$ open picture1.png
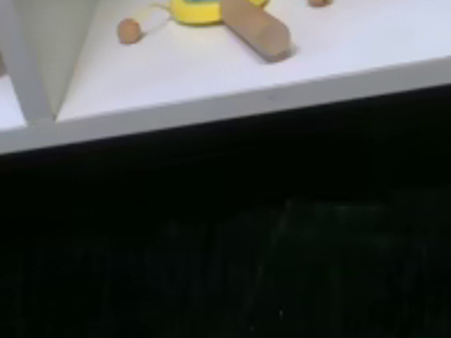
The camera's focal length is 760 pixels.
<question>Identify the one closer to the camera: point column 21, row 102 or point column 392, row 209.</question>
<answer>Point column 21, row 102, by the look of it.</answer>
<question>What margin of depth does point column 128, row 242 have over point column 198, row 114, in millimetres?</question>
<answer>Point column 128, row 242 is farther by 66mm.</answer>
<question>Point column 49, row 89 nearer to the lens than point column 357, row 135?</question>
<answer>yes</answer>
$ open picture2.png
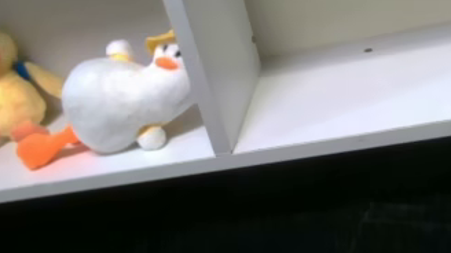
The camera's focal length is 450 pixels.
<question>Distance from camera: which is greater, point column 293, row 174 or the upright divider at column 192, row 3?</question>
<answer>Point column 293, row 174, it's more distant.</answer>
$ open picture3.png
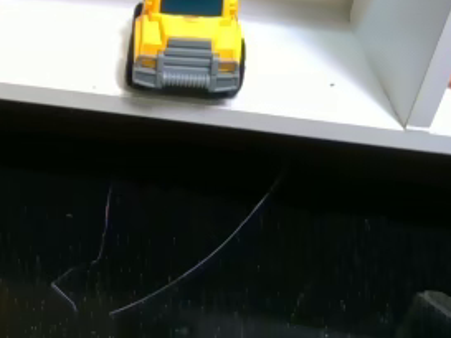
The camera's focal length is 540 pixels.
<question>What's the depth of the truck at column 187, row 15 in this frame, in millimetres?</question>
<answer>Close to 276mm.</answer>
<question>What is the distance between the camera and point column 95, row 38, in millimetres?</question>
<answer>351mm or so.</answer>
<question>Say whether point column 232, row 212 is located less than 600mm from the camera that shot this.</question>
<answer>yes</answer>
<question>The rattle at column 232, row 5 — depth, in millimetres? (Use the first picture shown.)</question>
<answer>Its depth is about 361mm.</answer>
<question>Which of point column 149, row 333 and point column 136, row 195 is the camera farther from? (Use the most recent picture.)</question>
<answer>Point column 136, row 195 is more distant.</answer>
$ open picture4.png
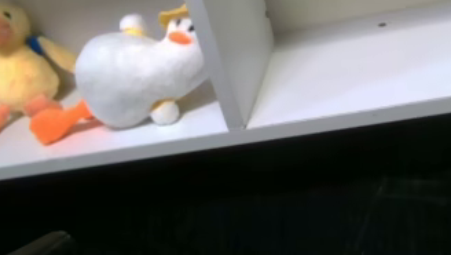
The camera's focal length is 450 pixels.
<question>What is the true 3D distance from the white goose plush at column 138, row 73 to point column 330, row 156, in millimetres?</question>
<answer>Straight line: 183mm.</answer>
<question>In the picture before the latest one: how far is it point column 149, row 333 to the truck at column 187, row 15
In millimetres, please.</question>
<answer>My estimate is 167mm.</answer>
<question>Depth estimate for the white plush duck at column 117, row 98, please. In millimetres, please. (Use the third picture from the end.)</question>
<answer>Roughly 354mm.</answer>
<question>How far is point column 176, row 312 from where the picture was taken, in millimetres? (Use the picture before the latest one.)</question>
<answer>About 296mm from the camera.</answer>
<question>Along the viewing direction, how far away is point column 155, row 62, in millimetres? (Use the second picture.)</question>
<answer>The depth is 356mm.</answer>
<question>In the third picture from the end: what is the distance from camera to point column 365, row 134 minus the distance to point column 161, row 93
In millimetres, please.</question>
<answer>I'd say -54mm.</answer>
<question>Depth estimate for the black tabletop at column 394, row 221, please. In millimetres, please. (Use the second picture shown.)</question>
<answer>Depth: 335mm.</answer>
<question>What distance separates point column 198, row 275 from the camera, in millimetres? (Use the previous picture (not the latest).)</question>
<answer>It's roughly 321mm from the lens.</answer>
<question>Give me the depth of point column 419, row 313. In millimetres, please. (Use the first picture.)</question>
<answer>About 318mm from the camera.</answer>
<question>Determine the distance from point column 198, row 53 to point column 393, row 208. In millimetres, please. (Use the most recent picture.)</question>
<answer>Straight line: 190mm.</answer>
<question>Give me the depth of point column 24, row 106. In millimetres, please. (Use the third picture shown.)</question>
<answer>That's 444mm.</answer>
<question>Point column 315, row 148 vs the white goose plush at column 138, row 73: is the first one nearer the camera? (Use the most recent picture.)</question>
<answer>no</answer>
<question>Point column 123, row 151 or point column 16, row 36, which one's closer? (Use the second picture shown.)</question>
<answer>Point column 123, row 151 is nearer.</answer>
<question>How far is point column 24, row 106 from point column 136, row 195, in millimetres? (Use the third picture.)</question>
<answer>Looks like 151mm.</answer>
